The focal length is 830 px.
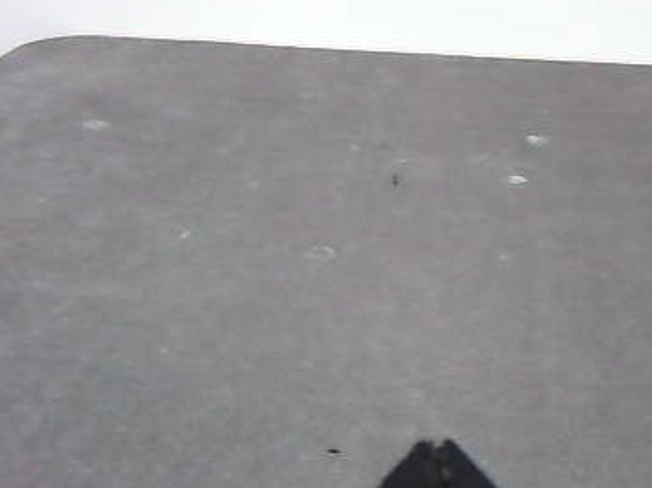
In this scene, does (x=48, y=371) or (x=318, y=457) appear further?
(x=48, y=371)

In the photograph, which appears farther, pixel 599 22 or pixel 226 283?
pixel 599 22

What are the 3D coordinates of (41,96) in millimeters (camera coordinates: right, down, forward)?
(-207, -108, 661)

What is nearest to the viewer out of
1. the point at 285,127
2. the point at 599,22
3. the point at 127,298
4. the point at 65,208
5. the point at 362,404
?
the point at 362,404

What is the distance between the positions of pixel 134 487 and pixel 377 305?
5.66 inches

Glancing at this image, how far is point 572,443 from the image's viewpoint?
0.304 metres

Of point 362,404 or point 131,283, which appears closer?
point 362,404

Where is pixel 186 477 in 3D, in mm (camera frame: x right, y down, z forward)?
(-49, 83, 299)

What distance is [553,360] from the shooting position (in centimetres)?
35.0

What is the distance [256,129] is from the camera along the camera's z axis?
0.598 m

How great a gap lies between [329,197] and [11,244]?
6.70 inches

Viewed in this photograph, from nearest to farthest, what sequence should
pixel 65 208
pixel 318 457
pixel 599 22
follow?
pixel 318 457
pixel 65 208
pixel 599 22

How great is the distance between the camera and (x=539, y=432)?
311mm

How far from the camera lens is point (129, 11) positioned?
2.546 ft

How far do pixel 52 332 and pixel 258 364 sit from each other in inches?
3.72

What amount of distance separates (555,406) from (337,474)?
3.69 inches

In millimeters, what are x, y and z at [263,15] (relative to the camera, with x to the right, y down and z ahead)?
(-53, -199, 759)

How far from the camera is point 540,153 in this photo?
55.4cm

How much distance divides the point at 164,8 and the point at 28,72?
0.131 meters

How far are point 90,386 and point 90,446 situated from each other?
37mm

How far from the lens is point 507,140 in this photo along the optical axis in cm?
57.5

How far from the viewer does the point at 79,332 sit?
0.382 m

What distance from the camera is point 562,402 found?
32.5cm
